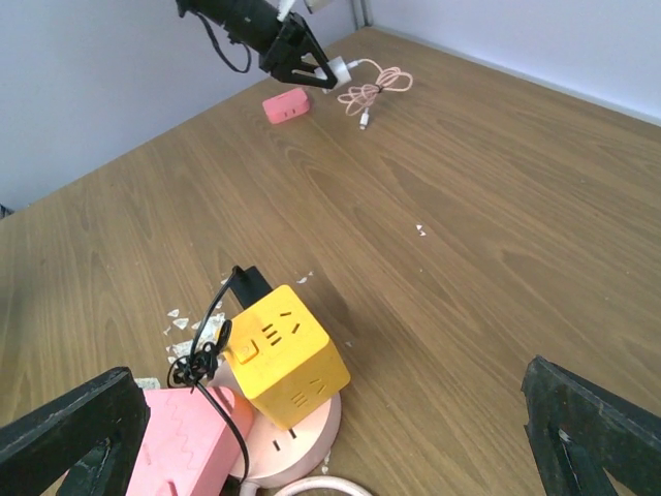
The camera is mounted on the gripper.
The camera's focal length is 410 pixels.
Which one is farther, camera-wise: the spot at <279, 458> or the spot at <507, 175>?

I'd go with the spot at <507, 175>.

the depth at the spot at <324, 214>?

Looks like 44.1 cm.

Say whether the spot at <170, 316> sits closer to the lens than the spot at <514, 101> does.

yes

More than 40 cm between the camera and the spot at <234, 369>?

no

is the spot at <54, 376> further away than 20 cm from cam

yes

